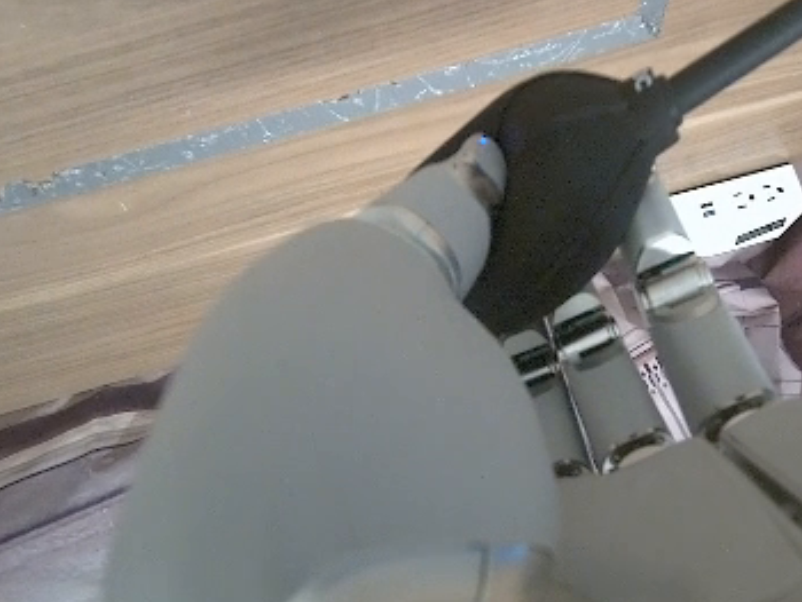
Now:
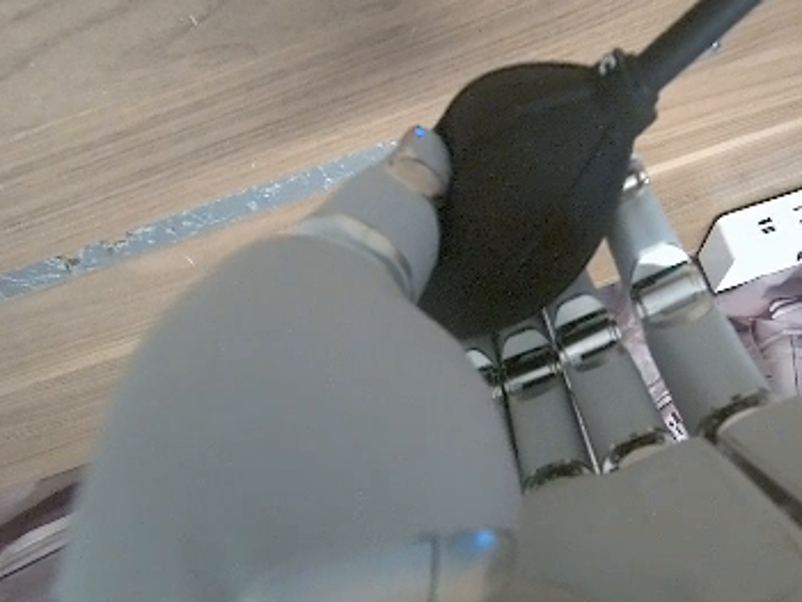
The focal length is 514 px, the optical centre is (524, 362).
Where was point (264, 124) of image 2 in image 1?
[198, 73]
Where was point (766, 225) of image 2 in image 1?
[707, 209]
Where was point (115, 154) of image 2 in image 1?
[37, 91]
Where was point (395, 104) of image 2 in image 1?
[335, 62]
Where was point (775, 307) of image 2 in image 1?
[714, 288]
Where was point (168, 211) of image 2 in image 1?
[97, 154]
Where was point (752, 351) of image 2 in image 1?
hidden
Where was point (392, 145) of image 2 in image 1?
[334, 103]
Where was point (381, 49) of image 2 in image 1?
[319, 6]
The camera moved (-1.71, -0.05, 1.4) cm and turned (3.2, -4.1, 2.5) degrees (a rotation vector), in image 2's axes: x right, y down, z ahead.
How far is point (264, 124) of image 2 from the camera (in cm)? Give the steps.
Same point in image 1: (198, 73)
Lens distortion: small, but non-square pixels can throw off triangulation
Depth by eye ~ 24.8 cm
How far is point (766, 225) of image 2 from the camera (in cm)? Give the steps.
Same point in image 1: (707, 209)
Lens distortion: small, but non-square pixels can throw off triangulation
Depth by eye ~ 47.6 cm
